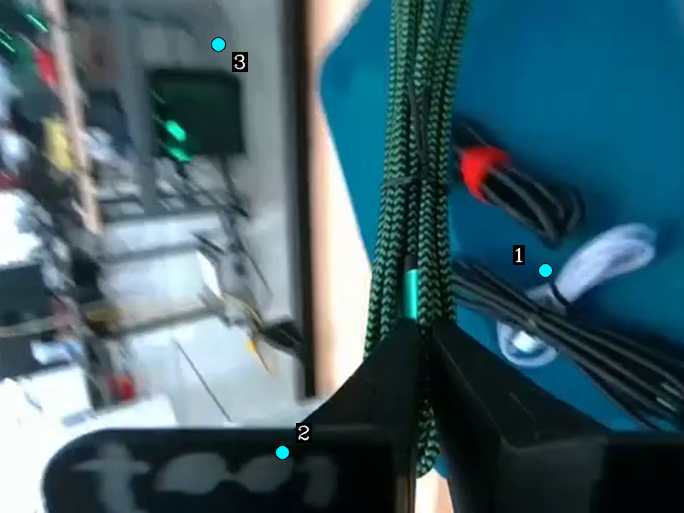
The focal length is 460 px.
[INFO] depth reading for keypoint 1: 0.25 m
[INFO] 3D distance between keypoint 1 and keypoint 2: 0.24 m
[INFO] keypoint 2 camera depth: 0.04 m
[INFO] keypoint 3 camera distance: 2.86 m
